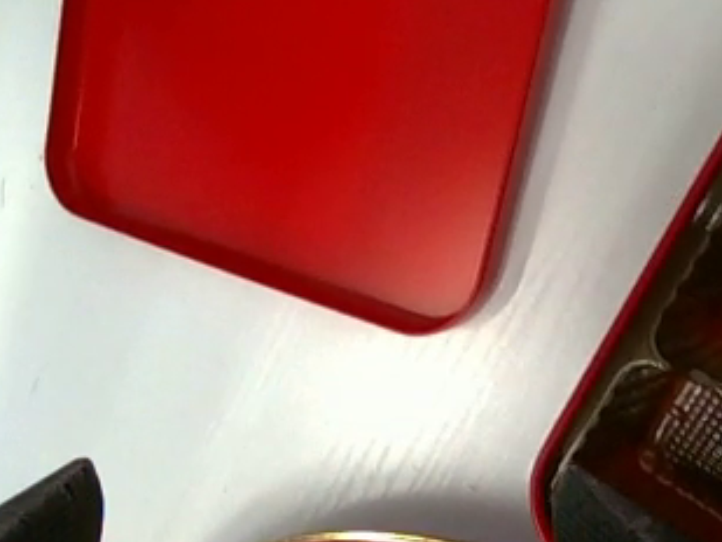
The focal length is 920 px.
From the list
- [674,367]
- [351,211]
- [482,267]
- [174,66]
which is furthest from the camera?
[174,66]

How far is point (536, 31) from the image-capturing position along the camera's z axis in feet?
0.818

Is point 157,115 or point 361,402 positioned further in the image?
point 157,115

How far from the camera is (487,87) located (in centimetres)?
25.8

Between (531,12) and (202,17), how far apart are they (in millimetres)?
119

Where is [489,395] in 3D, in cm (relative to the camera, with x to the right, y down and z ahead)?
(3.7, 3.6, 26.2)

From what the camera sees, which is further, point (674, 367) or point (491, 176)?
point (491, 176)

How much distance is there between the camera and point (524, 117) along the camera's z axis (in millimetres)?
249

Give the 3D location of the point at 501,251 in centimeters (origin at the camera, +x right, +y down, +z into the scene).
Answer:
(3.9, -0.5, 25.8)

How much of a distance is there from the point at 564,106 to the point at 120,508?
0.746 feet

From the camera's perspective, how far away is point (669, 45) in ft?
0.763

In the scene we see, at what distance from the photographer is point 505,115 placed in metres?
0.255

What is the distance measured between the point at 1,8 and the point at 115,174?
94mm

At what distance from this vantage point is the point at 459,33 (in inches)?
10.31

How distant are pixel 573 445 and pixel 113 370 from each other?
0.209 meters

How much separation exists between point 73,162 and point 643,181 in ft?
0.711

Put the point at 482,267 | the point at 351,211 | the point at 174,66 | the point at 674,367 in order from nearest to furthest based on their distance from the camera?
1. the point at 674,367
2. the point at 482,267
3. the point at 351,211
4. the point at 174,66

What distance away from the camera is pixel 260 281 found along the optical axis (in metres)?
0.303

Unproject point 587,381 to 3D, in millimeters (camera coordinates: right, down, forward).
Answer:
(47, 23, 189)

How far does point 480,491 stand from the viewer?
0.265 m

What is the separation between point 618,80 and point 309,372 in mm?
129

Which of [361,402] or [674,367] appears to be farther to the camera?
[361,402]

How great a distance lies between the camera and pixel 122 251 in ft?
1.128
